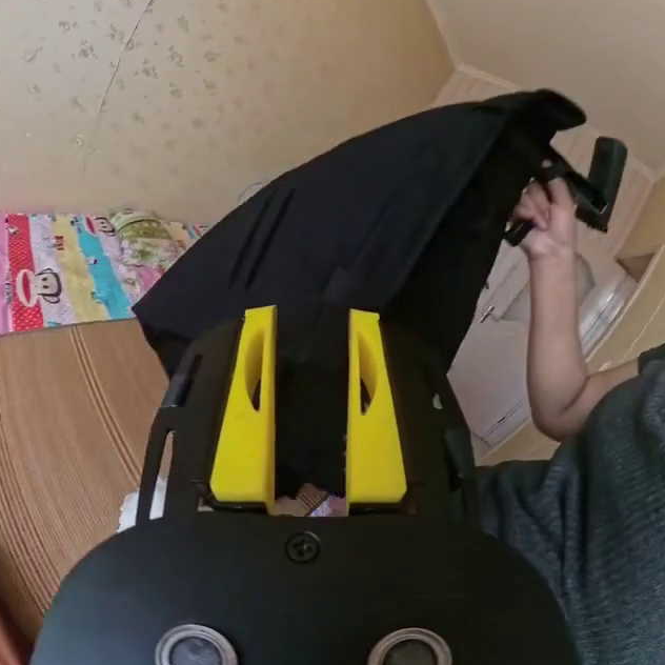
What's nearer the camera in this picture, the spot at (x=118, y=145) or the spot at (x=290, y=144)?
The spot at (x=118, y=145).

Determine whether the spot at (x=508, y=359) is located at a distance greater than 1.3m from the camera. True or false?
True.

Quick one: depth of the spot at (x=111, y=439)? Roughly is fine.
0.5m.

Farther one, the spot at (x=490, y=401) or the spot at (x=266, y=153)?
The spot at (x=490, y=401).

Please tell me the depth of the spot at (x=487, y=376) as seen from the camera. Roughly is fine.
2.4m.

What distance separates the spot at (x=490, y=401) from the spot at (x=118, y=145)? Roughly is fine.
3.1m.

